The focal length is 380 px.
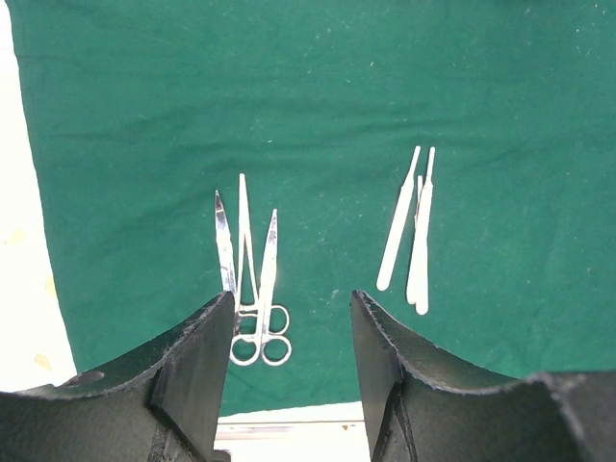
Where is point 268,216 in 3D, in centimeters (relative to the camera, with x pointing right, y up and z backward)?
(-3.7, 1.4, -30.1)

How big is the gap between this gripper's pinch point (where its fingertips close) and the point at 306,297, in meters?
0.177

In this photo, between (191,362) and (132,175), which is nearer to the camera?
(191,362)

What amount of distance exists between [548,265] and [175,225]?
12.87 inches

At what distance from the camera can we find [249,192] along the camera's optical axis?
0.294 m

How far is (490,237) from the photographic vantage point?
0.325 meters

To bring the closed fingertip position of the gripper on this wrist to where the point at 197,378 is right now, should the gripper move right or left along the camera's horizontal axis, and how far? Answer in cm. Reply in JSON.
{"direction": "left", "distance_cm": 2.1}

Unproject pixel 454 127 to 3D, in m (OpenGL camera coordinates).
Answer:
(0.111, 0.084, -0.296)

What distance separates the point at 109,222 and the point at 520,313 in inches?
14.42

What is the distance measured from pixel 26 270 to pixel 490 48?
400 mm

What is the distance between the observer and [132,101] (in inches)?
10.56

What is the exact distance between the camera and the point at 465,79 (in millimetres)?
287

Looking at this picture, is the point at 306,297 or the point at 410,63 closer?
the point at 410,63

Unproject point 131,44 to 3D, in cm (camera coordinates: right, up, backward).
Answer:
(-12.7, 13.2, -25.8)

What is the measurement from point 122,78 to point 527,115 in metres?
0.310

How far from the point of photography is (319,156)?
0.957 feet

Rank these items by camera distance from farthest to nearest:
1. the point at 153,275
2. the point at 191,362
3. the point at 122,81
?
1. the point at 153,275
2. the point at 122,81
3. the point at 191,362

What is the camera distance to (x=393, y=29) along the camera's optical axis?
0.895ft

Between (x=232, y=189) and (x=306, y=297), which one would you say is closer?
(x=232, y=189)

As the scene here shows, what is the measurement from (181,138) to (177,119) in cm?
1.3

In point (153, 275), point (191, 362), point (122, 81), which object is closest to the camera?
point (191, 362)

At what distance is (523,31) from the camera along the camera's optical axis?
11.11 inches

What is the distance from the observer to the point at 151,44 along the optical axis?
0.852 feet

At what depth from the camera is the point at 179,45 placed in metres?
0.262

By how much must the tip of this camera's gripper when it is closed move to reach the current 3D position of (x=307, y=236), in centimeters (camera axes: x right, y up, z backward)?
(0.3, 2.3, -16.0)

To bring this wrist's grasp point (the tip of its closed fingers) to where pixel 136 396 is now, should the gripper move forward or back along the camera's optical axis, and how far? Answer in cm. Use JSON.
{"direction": "back", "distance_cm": 8.7}

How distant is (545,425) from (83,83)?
318mm
